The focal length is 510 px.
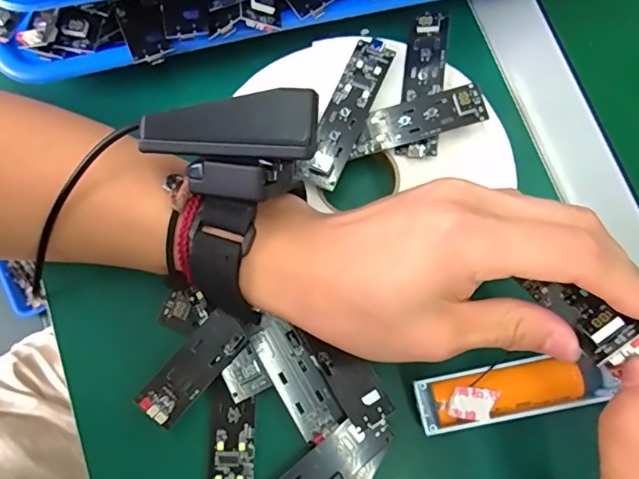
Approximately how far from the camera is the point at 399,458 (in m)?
0.27

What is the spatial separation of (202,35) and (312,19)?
0.205ft

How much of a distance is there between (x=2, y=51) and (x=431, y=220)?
0.871 feet

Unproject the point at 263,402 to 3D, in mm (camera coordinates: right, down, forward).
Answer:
(-30, 86, 267)

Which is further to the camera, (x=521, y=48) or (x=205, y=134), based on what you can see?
(x=521, y=48)

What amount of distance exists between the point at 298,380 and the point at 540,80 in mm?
227

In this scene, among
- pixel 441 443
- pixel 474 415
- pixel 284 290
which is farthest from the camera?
pixel 441 443

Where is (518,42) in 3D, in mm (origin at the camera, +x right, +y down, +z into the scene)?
(122, -120, 313)

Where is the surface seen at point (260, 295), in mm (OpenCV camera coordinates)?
(-25, 24, 218)

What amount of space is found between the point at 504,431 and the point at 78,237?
241mm

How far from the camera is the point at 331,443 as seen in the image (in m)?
0.26

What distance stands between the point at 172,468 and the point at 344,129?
0.20 meters

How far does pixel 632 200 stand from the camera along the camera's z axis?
28.6 cm

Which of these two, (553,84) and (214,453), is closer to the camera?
(214,453)

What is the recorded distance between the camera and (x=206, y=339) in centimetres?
26.4

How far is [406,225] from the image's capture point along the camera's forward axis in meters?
0.19

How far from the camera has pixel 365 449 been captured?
26.0cm

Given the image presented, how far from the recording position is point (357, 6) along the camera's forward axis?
0.971 ft

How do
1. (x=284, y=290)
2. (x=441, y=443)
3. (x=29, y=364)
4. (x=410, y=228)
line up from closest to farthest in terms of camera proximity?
(x=410, y=228), (x=284, y=290), (x=441, y=443), (x=29, y=364)

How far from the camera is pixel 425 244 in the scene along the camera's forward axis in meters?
0.18

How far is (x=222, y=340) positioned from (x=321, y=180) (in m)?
0.10

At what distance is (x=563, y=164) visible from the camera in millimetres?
304

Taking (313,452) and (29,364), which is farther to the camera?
(29,364)
